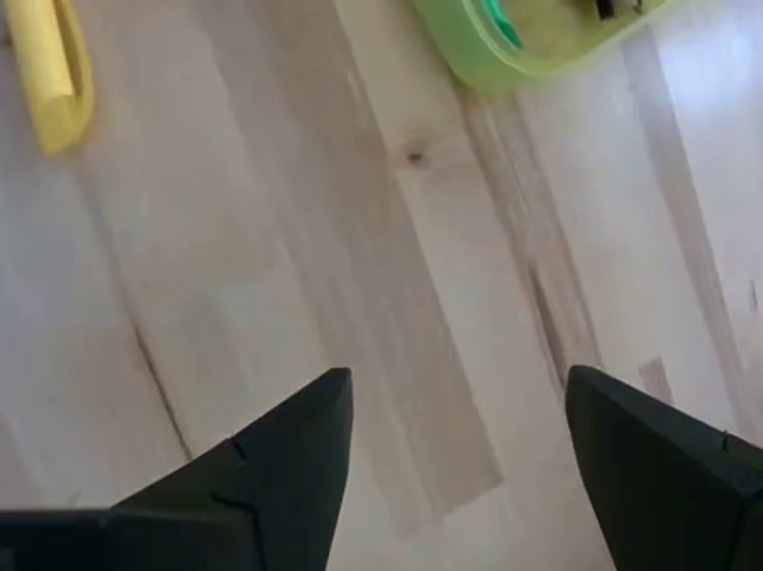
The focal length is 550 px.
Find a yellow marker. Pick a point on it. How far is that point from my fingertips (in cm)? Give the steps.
Where the fingertips would meet: pixel (476, 399), depth ≈ 10.9 cm
Yellow marker: pixel (44, 27), depth ≈ 14.4 cm
Ahead = object depth - fingertip depth = 14.4 - 10.9 = 3.5 cm
Right of the fingertips ≈ -11.0 cm
Down from the fingertips ≈ -9.2 cm
Straight-line distance = sqrt(ahead^2 + right^2 + down^2) = sqrt(3.5^2 + (-11.0)^2 + (-9.2)^2) = 14.8 cm
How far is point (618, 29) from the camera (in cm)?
21.0
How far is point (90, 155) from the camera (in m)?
0.158
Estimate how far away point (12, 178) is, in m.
0.151
